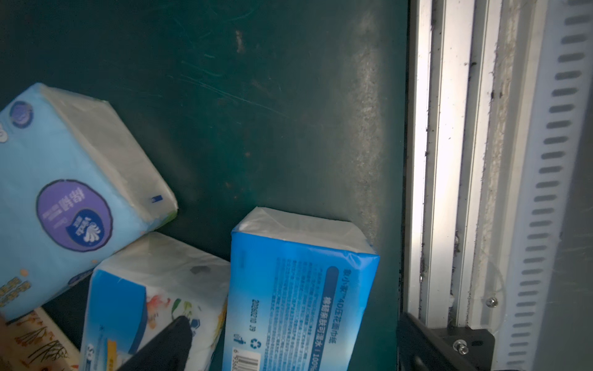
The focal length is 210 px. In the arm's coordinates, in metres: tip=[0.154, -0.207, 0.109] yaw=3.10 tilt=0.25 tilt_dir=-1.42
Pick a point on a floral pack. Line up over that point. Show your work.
Floral pack: at (154, 283)
Where the gripper would land: (296, 271)
Gap right in the picture ≈ -0.095 m
Gap up in the picture ≈ -0.013 m
Picture right, in the arm's axes = (cos(yaw), sin(yaw)) = (cos(3.10), sin(3.10)) = (-0.999, 0.042)
Picture up, in the arm's axes = (-sin(yaw), cos(yaw)) = (-0.042, -0.999)
Move = gap right · picture right + gap up · picture up = -0.095 · (-0.999, 0.042) + (-0.013) · (-0.042, -0.999) = (0.095, 0.009) m
Target = tip + move = (0.154, -0.207) + (0.095, 0.009) = (0.249, -0.198) m
Length of the move = √(0.095² + 0.009²) = 0.095 m
Lined up before the move (within 0.02 m)? 0.095 ≥ 0.02, so no
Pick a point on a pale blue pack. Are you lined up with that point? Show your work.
Pale blue pack: at (64, 193)
Where the gripper would land: (296, 271)
Gap right in the picture ≈ -0.147 m
Gap up in the picture ≈ 0.043 m
Picture right, in the arm's axes = (cos(yaw), sin(yaw)) = (cos(3.10), sin(3.10)) = (-0.999, 0.042)
Picture up, in the arm's axes = (-sin(yaw), cos(yaw)) = (-0.042, -0.999)
Move = gap right · picture right + gap up · picture up = -0.147 · (-0.999, 0.042) + 0.043 · (-0.042, -0.999) = (0.145, -0.049) m
Target = tip + move = (0.154, -0.207) + (0.145, -0.049) = (0.299, -0.256) m
Length of the move = √(0.145² + (-0.049)²) = 0.153 m
Lined up (within 0.02 m)? 0.153 ≥ 0.02, so no
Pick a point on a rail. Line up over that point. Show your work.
Rail: at (449, 160)
Where the gripper would land: (296, 271)
Gap right in the picture ≈ 0.129 m
Gap up in the picture ≈ 0.058 m
Picture right, in the arm's axes = (cos(yaw), sin(yaw)) = (cos(3.10), sin(3.10)) = (-0.999, 0.042)
Picture up, in the arm's axes = (-sin(yaw), cos(yaw)) = (-0.042, -0.999)
Move = gap right · picture right + gap up · picture up = 0.129 · (-0.999, 0.042) + 0.058 · (-0.042, -0.999) = (-0.131, -0.053) m
Target = tip + move = (0.154, -0.207) + (-0.131, -0.053) = (0.023, -0.260) m
Length of the move = √((-0.131)² + (-0.053)²) = 0.141 m
Lined up before the move (within 0.02 m)? 0.141 ≥ 0.02, so no
